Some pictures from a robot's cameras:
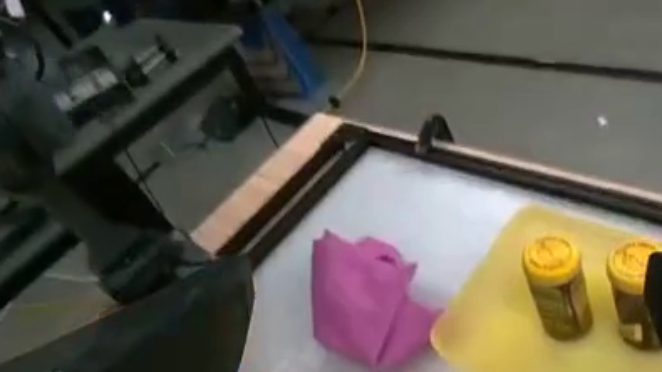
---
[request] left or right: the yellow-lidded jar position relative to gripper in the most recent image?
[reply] right
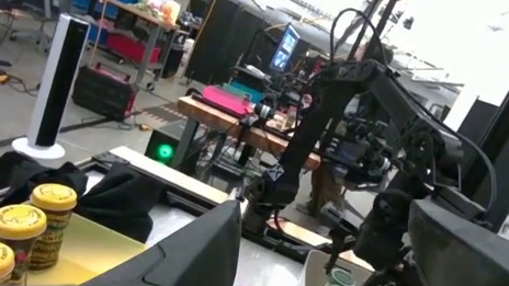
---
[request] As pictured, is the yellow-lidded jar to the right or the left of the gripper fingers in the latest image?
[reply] left
